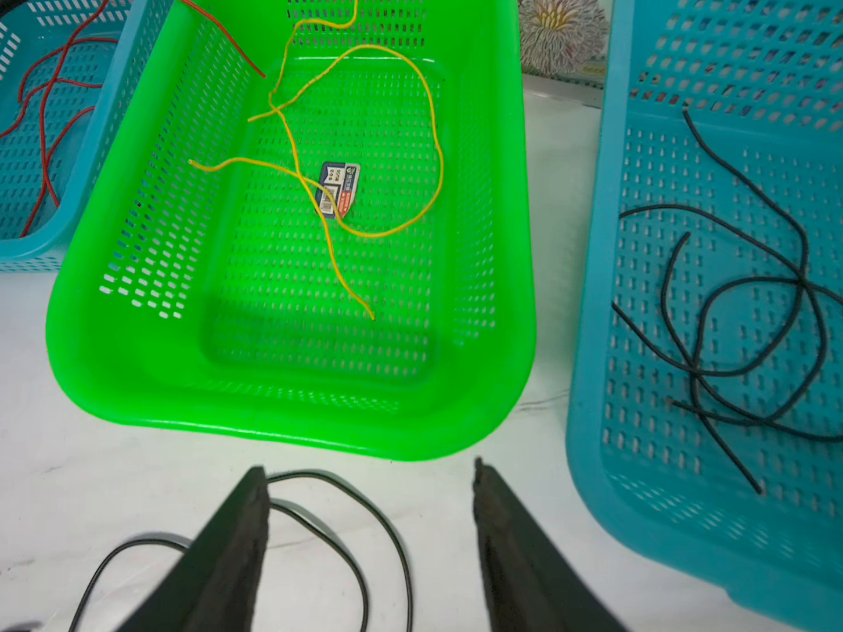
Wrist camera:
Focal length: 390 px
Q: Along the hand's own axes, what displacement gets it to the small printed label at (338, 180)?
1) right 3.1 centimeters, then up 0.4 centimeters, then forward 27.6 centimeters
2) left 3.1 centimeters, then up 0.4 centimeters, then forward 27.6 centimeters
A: 2) left 3.1 centimeters, then up 0.4 centimeters, then forward 27.6 centimeters
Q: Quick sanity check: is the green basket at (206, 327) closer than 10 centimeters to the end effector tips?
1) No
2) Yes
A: 1) No
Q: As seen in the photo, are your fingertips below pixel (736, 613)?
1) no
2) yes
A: 1) no
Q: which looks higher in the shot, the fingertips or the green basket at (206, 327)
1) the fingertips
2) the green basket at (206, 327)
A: 2) the green basket at (206, 327)
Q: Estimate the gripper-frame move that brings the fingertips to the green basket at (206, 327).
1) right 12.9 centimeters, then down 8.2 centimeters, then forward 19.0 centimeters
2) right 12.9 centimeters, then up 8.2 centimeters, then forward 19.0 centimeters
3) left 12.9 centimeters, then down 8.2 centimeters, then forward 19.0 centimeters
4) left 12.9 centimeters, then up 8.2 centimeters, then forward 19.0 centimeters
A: 3) left 12.9 centimeters, then down 8.2 centimeters, then forward 19.0 centimeters
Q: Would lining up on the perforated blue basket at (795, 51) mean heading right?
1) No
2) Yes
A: 2) Yes
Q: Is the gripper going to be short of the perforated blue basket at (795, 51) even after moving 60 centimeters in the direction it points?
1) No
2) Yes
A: 1) No
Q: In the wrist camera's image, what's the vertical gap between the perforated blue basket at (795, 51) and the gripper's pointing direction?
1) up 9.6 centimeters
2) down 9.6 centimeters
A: 1) up 9.6 centimeters
